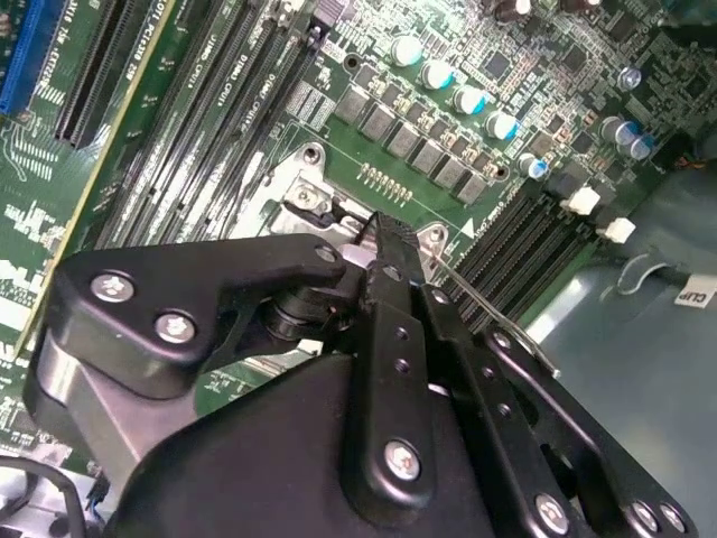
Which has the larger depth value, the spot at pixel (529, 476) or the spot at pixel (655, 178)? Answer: spot at pixel (655, 178)
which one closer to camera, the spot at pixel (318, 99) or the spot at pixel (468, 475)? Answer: spot at pixel (468, 475)
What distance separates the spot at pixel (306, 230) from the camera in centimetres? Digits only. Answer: 15.7
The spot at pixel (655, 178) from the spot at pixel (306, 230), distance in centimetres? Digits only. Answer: 13.7
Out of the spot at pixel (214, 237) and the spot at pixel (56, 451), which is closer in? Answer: spot at pixel (214, 237)
